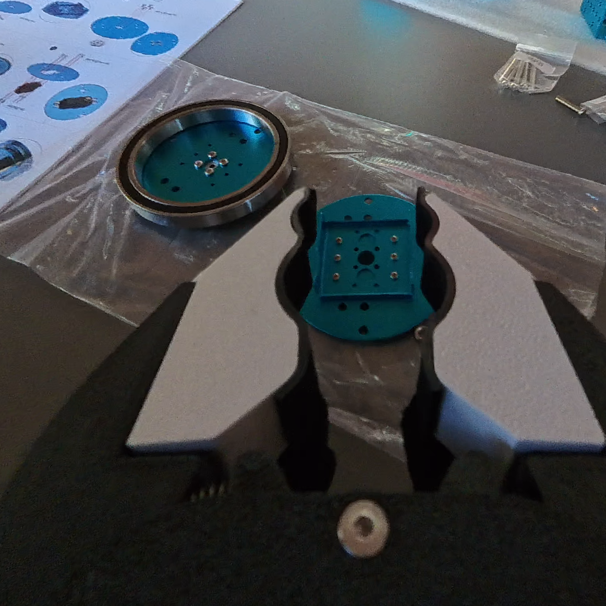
Can you tell how far the point at x=453, y=286 is from the camera?
8.9 cm.
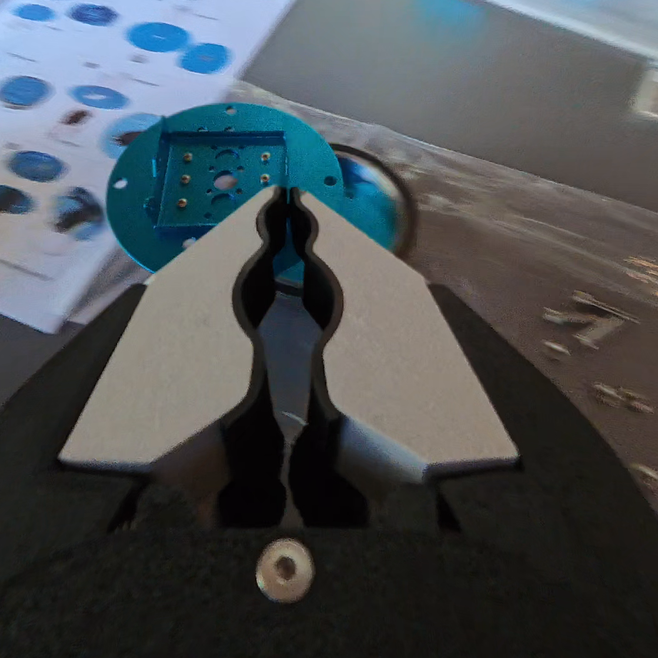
Can you tell how far the point at x=137, y=385 is from the camera?
7.5 cm.
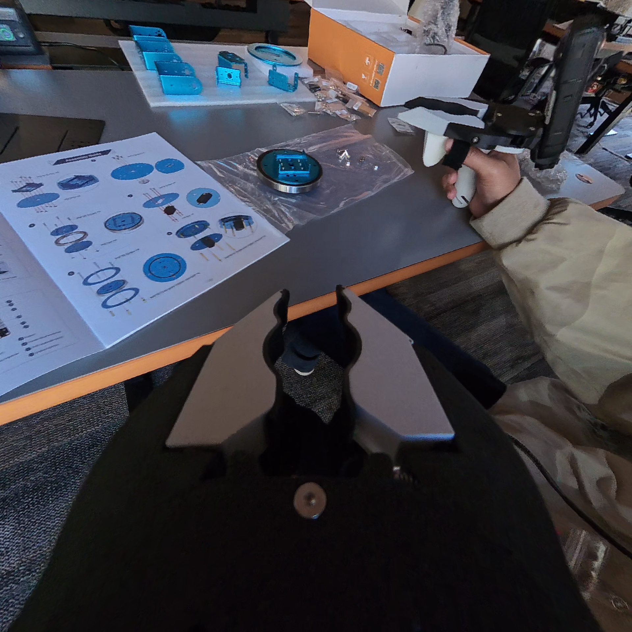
Can you tell how far the point at x=78, y=417 is from the camera?
83.1 cm.
